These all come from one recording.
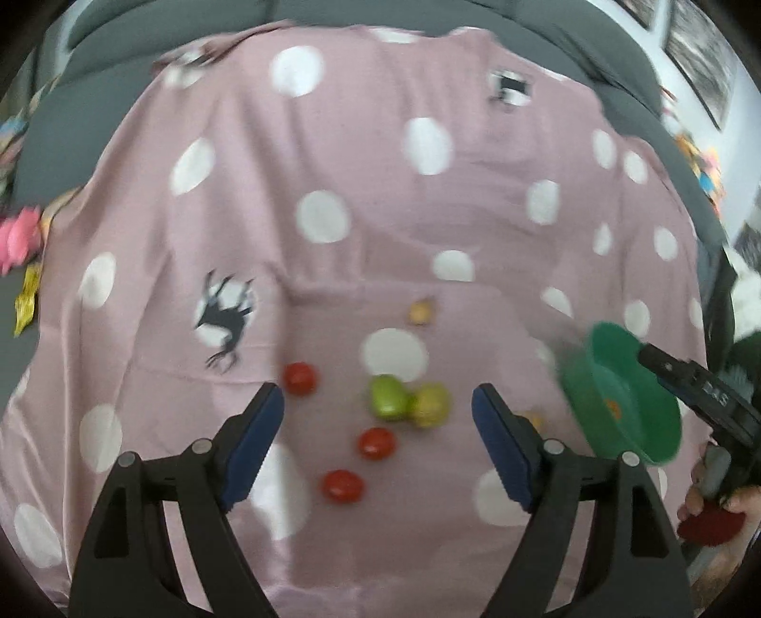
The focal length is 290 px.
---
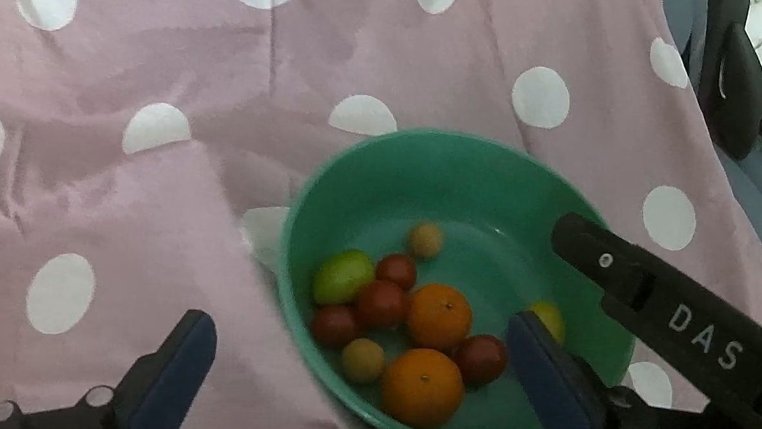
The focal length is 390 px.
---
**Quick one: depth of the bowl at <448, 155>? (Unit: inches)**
10.7

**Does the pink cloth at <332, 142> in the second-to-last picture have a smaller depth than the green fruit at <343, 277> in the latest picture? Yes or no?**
No

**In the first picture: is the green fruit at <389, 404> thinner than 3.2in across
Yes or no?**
Yes

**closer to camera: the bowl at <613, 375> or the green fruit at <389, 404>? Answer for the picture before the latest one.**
green fruit

